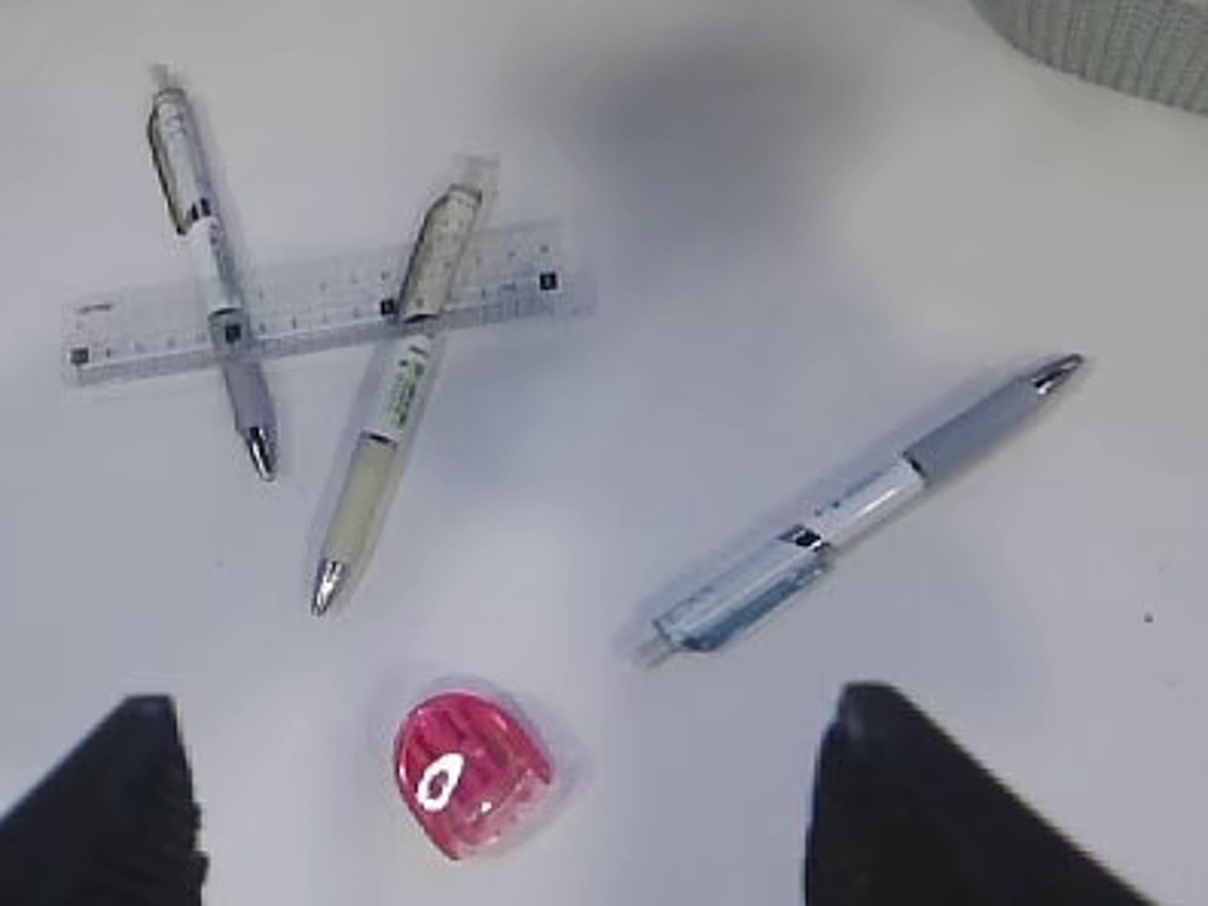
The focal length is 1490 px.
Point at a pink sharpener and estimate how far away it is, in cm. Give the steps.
Location: (471, 764)
Edge pixels: (424, 700), (514, 835)
Apparent size = sqrt((514 - 424)**2 + (835 - 700)**2) = 162 px
True size ~ 4.4 cm
Distance = focal length * true size / apparent size = 1490 * 4.4 / 162 = 40.5 cm
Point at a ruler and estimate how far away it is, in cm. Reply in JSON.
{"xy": [517, 276], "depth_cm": 45.5}
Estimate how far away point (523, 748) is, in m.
0.41
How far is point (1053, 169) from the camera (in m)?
0.44
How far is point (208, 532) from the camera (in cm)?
45.9
